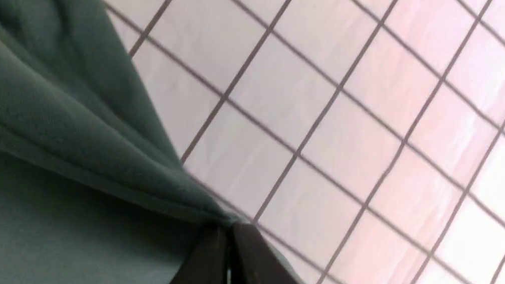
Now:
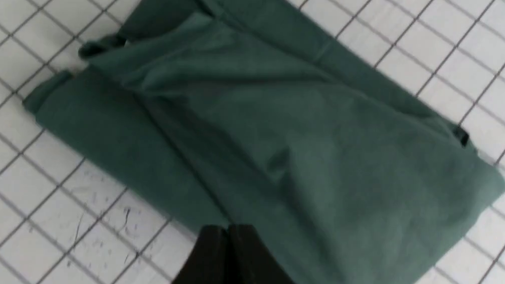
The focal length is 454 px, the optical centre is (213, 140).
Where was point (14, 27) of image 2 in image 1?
out of view
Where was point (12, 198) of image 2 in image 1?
out of view
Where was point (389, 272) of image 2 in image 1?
out of view
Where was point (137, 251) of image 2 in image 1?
out of view
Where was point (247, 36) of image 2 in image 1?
out of view
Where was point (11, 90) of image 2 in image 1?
out of view
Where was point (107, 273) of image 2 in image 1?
out of view
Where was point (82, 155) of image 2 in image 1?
out of view
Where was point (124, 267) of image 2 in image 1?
out of view
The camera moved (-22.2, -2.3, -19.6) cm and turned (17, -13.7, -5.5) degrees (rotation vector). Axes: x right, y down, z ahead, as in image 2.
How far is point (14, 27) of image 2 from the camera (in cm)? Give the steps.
In image 1: out of view, so can't triangulate
Estimated depth ≈ 38.8 cm
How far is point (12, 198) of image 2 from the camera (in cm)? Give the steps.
In image 1: out of view, so can't triangulate
Estimated depth ≈ 35.4 cm
